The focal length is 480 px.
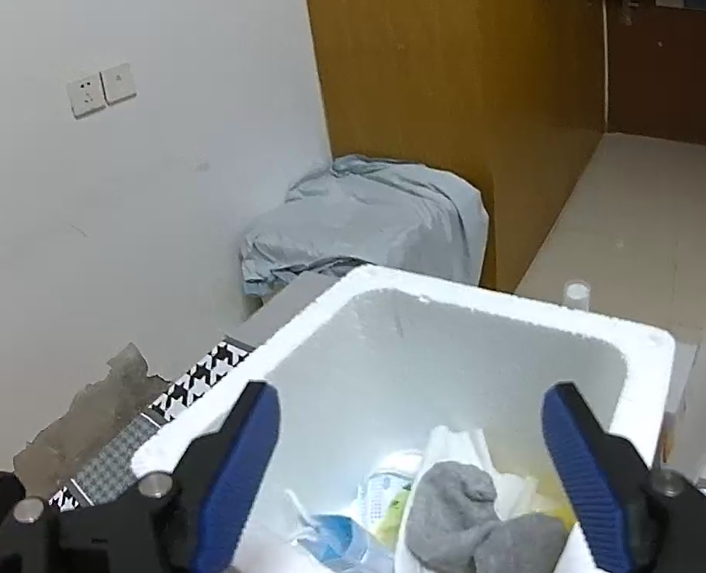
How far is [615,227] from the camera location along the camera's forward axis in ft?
6.57

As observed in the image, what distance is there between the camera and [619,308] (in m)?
1.53

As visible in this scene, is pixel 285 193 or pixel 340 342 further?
pixel 285 193

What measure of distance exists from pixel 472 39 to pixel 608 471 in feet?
4.27

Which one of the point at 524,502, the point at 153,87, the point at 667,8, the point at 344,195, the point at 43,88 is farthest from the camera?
the point at 667,8

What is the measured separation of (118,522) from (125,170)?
114.3cm

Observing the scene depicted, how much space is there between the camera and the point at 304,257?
121.4 cm

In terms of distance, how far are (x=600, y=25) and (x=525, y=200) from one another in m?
2.15

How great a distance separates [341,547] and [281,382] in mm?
104

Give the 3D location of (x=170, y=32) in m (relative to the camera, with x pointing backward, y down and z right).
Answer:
(-1.016, -0.629, -0.481)

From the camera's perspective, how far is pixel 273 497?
0.23m

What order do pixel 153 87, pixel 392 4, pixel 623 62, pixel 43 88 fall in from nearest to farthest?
pixel 43 88, pixel 153 87, pixel 392 4, pixel 623 62

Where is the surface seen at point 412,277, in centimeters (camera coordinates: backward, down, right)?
(-26.2, -0.5, 3.3)

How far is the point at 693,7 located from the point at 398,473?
3706 millimetres

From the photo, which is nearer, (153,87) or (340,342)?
(340,342)

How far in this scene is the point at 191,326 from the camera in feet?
4.27

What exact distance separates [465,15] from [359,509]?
4.043ft

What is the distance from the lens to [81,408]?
103.4cm

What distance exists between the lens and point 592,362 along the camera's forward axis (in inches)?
7.70

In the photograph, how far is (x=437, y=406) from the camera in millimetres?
280

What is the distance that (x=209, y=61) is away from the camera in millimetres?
1141

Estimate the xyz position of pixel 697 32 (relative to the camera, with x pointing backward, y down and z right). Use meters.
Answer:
(-2.358, -1.818, 2.402)

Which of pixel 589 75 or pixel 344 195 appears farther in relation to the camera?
pixel 589 75
